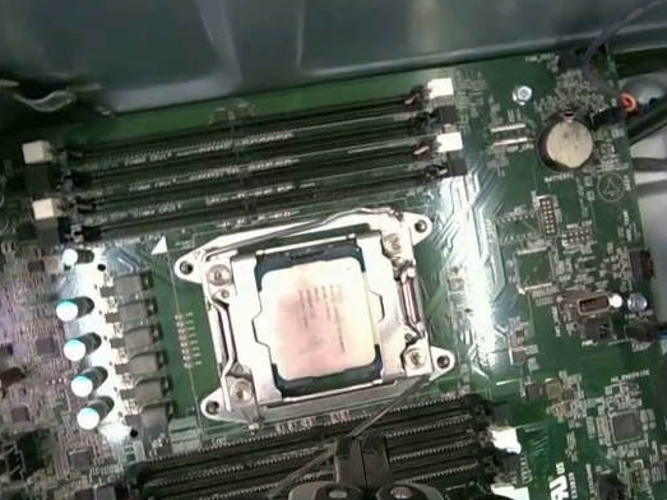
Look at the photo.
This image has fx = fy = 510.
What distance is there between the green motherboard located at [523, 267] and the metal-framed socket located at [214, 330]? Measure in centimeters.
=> 12.9 cm
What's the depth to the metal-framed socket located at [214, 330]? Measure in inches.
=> 7.7 in
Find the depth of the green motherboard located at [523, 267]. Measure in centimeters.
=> 21.2 cm
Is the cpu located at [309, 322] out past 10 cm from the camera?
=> Yep
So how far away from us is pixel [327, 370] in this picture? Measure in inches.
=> 7.7 in
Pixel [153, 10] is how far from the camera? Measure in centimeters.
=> 13.2 cm
